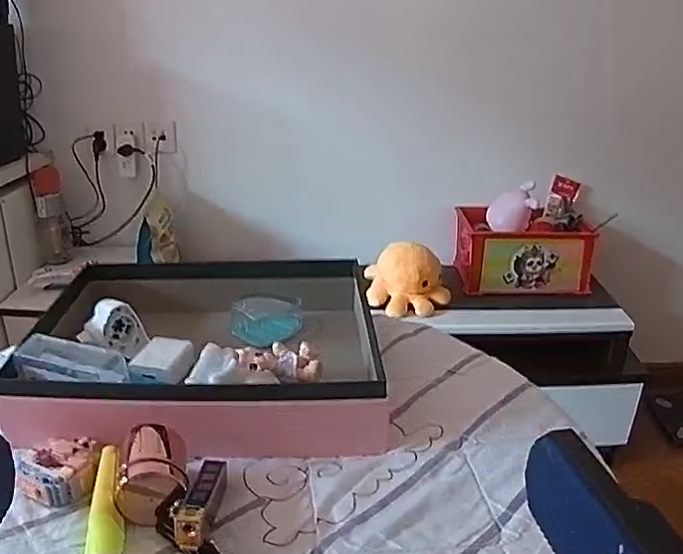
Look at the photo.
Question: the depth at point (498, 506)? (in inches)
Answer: 14.2

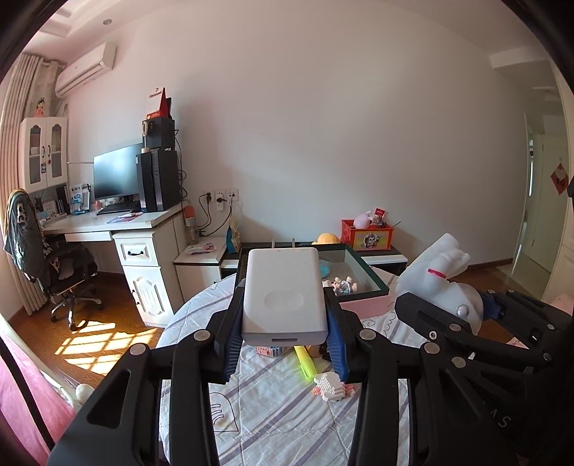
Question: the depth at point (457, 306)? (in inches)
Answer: 3.5

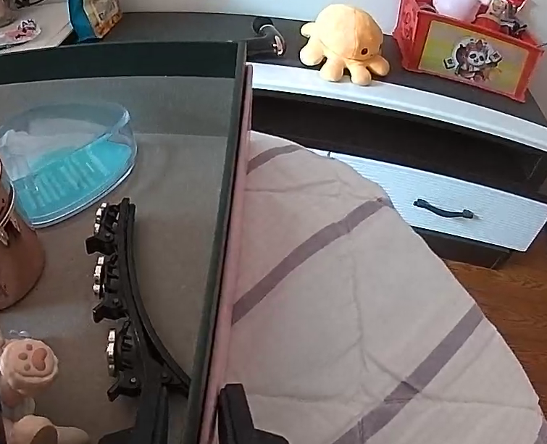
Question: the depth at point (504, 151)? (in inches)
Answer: 38.1

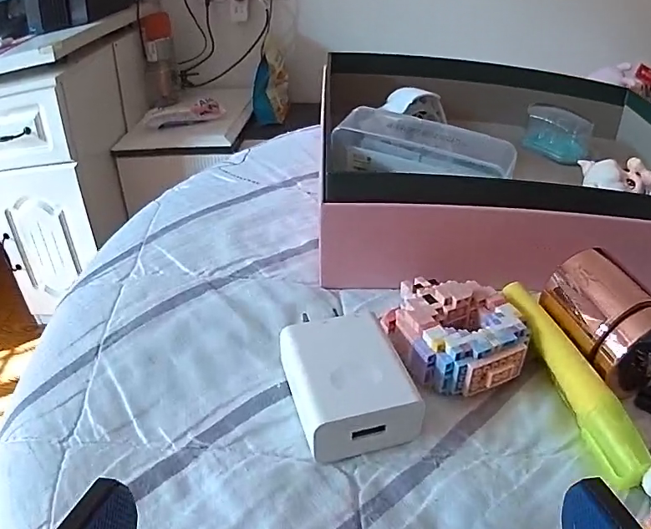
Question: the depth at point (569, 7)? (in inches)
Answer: 46.4

